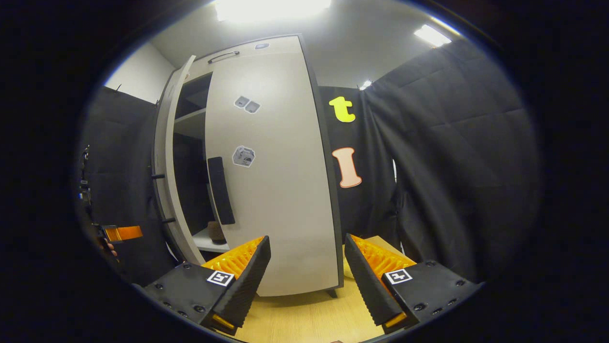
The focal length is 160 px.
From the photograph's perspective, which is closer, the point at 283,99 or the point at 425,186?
the point at 283,99

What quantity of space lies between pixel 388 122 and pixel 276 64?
0.946m

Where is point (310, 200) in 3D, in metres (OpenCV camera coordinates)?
(0.012, 0.067, 0.307)

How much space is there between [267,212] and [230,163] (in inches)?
5.10

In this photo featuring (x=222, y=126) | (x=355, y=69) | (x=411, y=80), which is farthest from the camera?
(x=355, y=69)

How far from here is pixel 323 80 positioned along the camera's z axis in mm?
1113

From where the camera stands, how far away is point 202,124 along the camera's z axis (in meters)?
0.433

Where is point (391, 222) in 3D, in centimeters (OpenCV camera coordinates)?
(64.7, 42.3, 94.9)

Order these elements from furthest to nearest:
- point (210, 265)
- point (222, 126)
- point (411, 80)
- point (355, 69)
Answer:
point (355, 69) > point (411, 80) > point (222, 126) > point (210, 265)

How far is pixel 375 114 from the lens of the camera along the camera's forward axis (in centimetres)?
106.3

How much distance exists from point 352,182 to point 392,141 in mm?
443

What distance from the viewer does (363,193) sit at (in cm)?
104.9

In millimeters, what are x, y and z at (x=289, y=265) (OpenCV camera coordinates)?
(-37, 255, 303)

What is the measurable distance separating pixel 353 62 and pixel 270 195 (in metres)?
1.506

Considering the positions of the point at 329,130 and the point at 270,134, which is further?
the point at 329,130

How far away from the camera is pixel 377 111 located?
1.027m

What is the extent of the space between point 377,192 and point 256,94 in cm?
106.7

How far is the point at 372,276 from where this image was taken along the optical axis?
6.6 cm

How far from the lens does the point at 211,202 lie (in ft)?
2.017

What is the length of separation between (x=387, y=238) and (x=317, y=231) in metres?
0.966

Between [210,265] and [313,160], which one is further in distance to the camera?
[313,160]

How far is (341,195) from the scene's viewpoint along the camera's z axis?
0.973 metres

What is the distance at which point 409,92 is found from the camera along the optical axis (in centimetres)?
69.0
